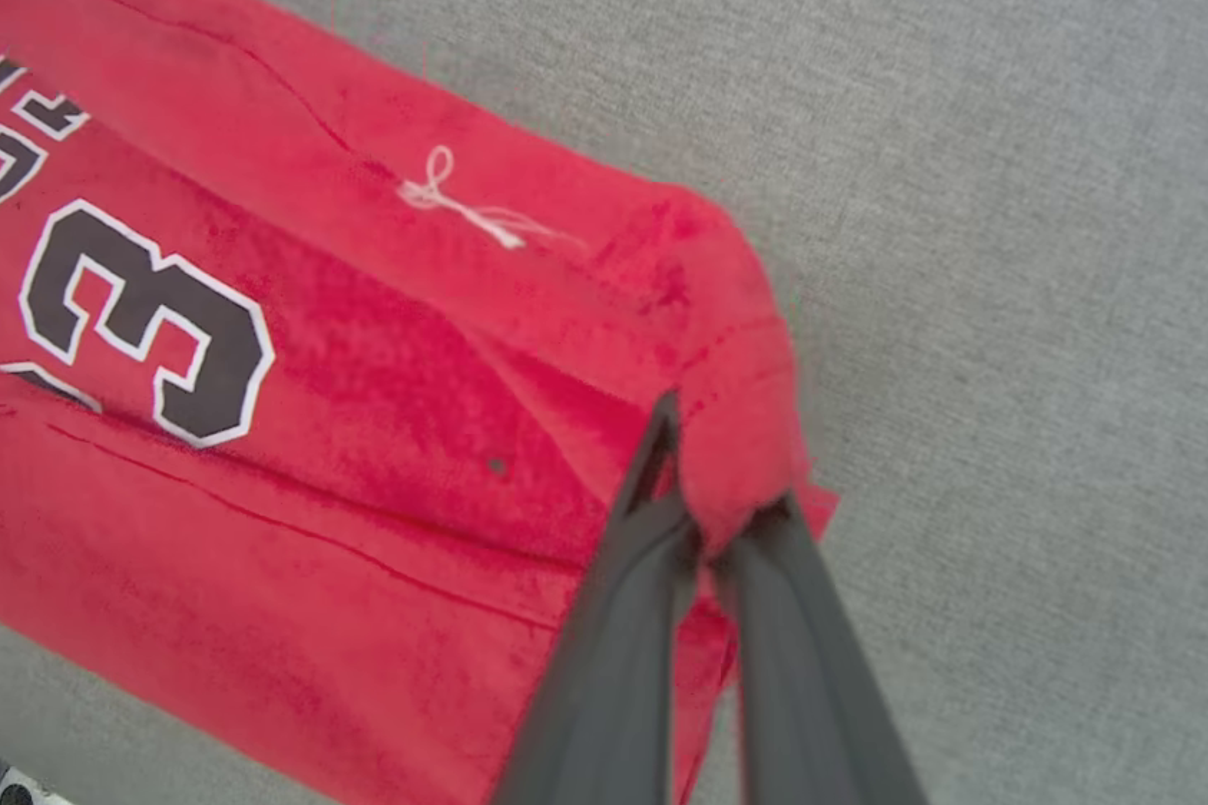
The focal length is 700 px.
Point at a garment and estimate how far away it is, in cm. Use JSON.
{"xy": [242, 353], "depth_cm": 18.9}
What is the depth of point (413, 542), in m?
0.183
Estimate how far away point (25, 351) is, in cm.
19.5
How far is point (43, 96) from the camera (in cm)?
19.7
